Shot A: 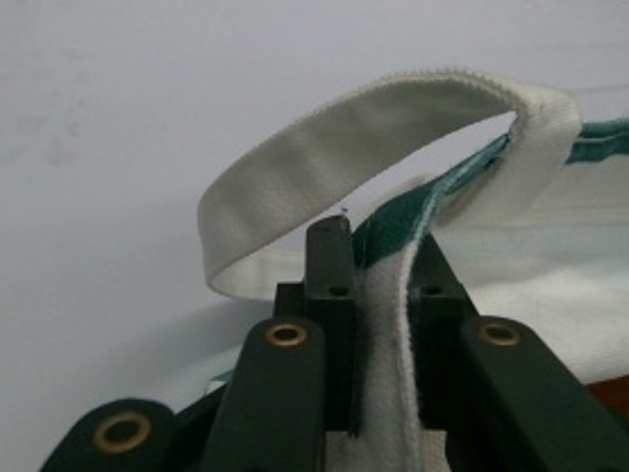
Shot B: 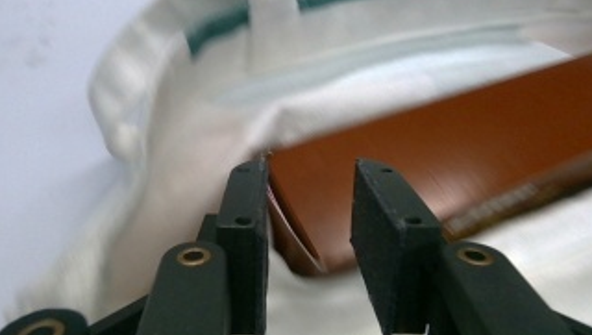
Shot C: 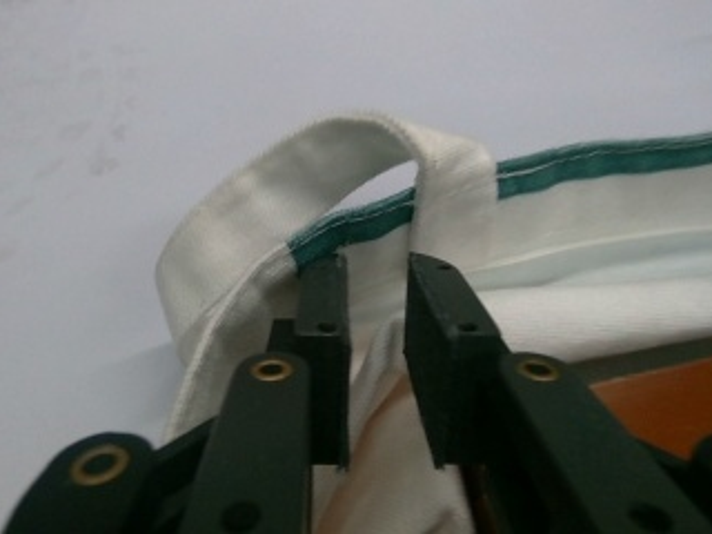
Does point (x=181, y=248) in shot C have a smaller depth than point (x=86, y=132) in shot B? yes
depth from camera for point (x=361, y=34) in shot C roughly 11.1 in
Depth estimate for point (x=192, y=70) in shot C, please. roughly 9.8 in
